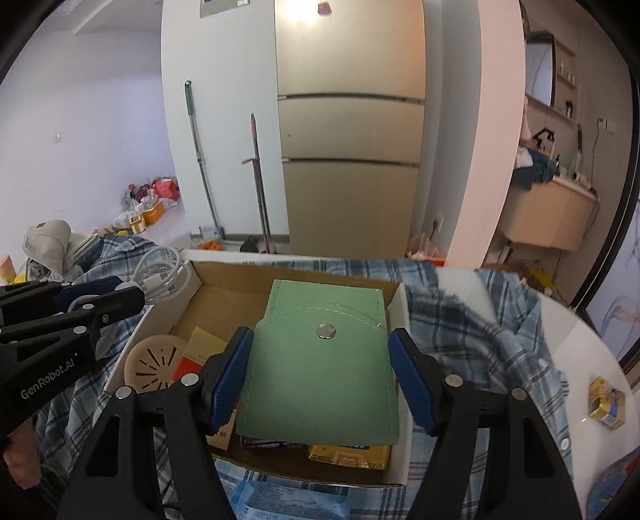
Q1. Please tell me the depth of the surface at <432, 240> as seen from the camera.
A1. Close to 131.5 centimeters.

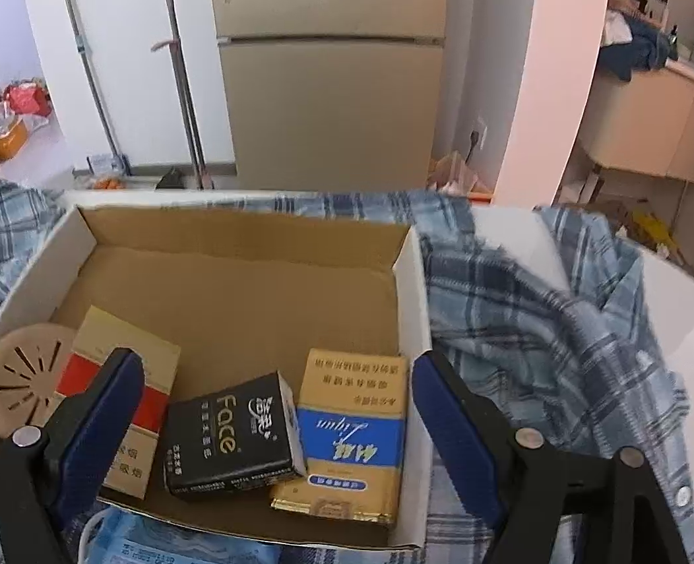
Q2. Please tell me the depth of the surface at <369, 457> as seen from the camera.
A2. Close to 17.5 centimeters.

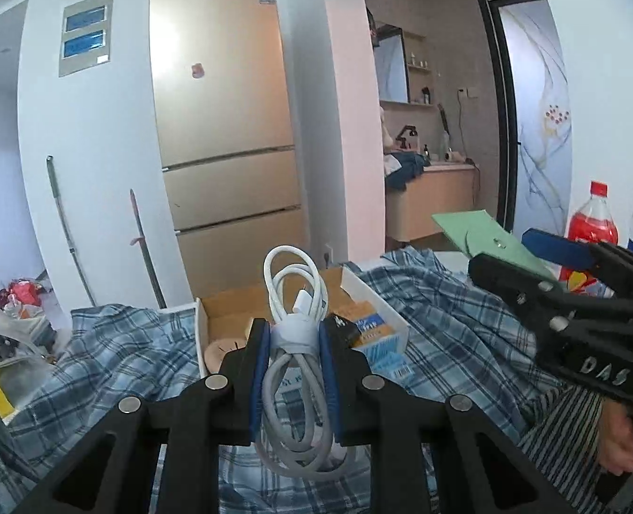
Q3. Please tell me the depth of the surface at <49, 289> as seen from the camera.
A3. Close to 210.5 centimeters.

